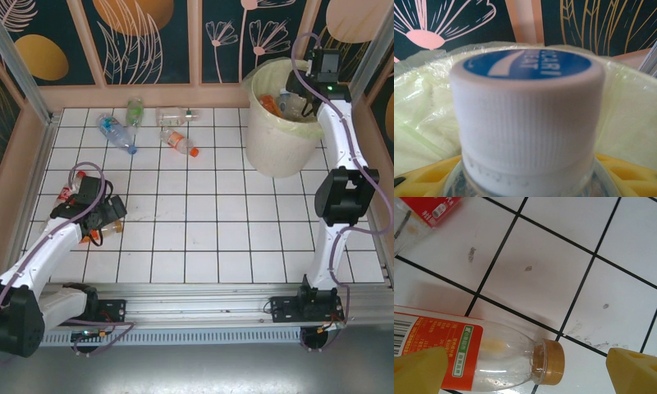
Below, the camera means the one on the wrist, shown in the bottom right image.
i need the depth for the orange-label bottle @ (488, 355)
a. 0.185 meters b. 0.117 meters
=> b
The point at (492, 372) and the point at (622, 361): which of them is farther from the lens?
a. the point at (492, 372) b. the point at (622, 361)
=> a
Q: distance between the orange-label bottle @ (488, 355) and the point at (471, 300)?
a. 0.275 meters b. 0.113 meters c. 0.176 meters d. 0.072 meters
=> d
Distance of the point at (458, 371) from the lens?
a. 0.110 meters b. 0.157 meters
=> a
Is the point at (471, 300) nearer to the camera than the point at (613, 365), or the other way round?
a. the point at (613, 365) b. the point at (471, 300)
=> a
